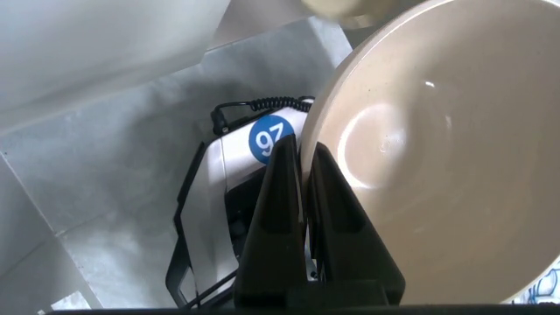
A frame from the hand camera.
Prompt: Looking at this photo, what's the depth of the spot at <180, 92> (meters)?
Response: About 0.665 meters from the camera.

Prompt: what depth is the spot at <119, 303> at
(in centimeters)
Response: I'd estimate 65.7 centimeters.

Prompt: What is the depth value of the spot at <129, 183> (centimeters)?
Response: Maybe 63.3 centimeters.

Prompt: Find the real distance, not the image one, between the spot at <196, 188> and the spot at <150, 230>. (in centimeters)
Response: It comes to 27.1 centimeters.

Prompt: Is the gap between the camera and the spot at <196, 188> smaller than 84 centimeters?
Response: yep

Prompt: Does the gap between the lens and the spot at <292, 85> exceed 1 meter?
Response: nope

